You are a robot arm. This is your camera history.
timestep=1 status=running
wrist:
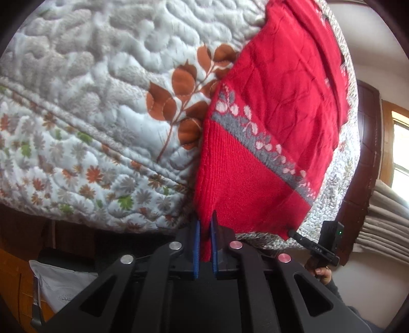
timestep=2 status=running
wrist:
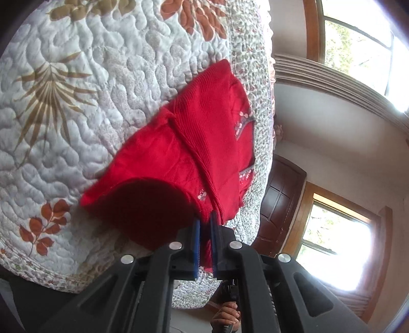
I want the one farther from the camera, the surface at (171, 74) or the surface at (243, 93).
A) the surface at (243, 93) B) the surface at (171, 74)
A)
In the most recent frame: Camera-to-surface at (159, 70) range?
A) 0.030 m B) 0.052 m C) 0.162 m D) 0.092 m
C)
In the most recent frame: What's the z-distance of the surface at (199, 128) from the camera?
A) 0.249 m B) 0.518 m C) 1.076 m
A)
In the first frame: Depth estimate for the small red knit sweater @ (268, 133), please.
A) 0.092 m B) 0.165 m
B)
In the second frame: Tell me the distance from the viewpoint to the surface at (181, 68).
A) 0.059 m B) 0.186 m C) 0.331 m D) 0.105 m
B)
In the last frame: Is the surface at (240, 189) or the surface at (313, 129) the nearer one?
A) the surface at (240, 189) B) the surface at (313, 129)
A)
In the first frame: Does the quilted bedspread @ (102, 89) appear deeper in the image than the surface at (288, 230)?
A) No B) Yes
A)
